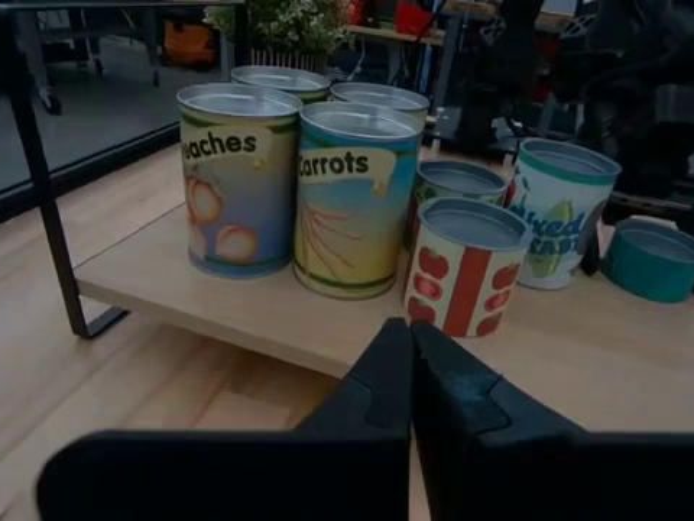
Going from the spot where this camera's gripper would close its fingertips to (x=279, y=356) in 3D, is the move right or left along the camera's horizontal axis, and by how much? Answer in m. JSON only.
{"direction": "left", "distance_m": 0.052}

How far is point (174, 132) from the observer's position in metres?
0.596

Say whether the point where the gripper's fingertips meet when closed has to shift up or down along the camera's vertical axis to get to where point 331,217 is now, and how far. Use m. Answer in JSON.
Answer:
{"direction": "up", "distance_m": 0.043}

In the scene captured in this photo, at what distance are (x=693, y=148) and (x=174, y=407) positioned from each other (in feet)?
1.336

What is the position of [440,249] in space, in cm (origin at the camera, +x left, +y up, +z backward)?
(-4.9, 0.6, -24.2)

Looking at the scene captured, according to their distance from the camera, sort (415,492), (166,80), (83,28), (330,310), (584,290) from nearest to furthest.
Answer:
1. (415,492)
2. (330,310)
3. (584,290)
4. (83,28)
5. (166,80)

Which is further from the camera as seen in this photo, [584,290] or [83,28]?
[83,28]

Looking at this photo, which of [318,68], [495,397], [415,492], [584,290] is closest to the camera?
[495,397]

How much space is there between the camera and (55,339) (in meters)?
0.292

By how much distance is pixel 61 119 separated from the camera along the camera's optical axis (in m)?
3.020

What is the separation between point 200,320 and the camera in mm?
260

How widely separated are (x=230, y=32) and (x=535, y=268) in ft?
1.505

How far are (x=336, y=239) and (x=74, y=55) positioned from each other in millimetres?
4170

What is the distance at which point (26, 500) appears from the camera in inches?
8.24

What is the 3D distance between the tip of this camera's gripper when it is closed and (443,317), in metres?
0.157

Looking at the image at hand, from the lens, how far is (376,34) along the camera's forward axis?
2645 millimetres

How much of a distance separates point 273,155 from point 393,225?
2.99 inches

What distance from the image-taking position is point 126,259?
0.979 feet

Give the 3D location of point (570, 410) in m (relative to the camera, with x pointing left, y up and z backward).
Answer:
(-0.113, -0.075, -0.228)

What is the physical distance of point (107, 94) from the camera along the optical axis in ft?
11.571

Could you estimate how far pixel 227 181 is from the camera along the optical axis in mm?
257

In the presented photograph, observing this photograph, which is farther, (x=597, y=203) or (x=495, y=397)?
(x=597, y=203)

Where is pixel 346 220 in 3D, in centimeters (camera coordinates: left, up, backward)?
(0.0, 2.1, -25.6)

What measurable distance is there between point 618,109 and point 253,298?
342mm

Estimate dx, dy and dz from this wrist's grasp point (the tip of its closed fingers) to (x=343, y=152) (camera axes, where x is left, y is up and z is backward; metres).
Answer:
(0.018, 0.074, -0.128)

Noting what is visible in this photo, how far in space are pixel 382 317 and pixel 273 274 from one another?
7.6 centimetres
